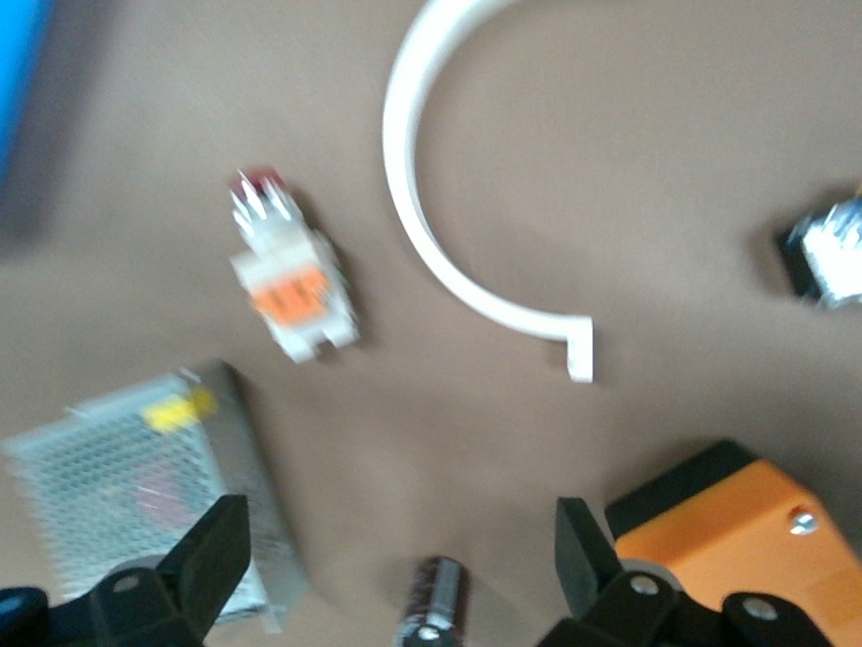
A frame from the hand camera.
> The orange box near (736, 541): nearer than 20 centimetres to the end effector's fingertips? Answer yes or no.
yes
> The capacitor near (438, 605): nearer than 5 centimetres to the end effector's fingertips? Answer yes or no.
no
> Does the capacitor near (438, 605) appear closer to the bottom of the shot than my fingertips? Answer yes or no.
yes
